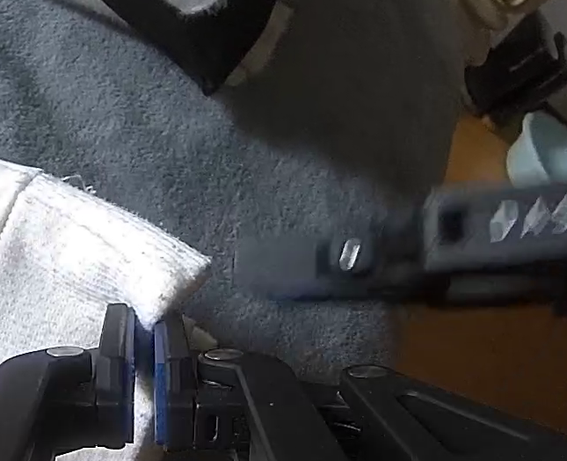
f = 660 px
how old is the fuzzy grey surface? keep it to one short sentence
i can't tell its age from a photo.
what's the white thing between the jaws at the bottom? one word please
cloth
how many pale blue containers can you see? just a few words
just one
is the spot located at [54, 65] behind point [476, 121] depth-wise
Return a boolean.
false
